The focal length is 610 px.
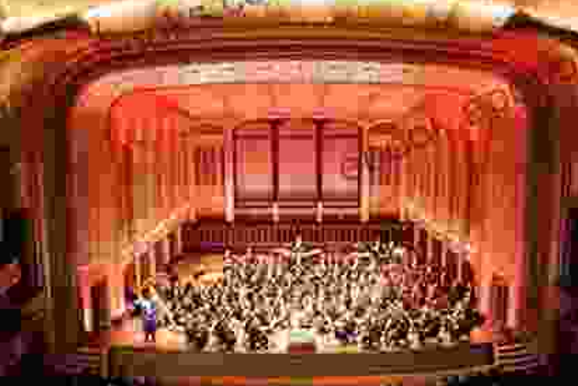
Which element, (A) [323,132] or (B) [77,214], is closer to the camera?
(B) [77,214]

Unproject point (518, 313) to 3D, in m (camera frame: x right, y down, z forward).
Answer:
(4.56, 2.40, 12.07)

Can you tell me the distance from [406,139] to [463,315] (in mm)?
8929

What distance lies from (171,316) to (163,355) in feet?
8.93

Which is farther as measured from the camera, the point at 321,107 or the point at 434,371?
the point at 321,107

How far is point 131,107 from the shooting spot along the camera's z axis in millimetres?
15578

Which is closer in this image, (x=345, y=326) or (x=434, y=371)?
(x=434, y=371)

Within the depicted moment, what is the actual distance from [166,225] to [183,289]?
363 cm

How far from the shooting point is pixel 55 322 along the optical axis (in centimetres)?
1193

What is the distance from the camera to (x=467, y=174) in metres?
15.1

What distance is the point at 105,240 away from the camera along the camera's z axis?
45.5ft

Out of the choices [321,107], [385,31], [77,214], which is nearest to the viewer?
[385,31]

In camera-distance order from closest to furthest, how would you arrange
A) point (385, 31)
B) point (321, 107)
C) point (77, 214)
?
point (385, 31) → point (77, 214) → point (321, 107)

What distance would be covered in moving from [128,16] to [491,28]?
5459 mm

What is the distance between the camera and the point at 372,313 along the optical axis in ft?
42.0

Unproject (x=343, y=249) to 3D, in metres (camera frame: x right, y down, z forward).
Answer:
(1.80, 1.86, 20.36)

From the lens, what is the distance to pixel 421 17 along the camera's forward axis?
9.23m

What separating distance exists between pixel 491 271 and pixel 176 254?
1016 centimetres

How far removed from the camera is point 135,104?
1578 centimetres

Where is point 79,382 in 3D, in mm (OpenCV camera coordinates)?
(-3145, 2843, 9427)

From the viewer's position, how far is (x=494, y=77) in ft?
37.4

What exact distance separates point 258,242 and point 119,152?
274 inches

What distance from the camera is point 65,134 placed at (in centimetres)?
1170
